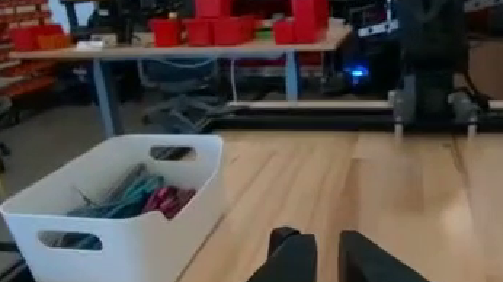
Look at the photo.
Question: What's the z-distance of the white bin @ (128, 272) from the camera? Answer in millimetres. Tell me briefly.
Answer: Close to 374 mm.

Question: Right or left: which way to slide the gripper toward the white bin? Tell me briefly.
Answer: left

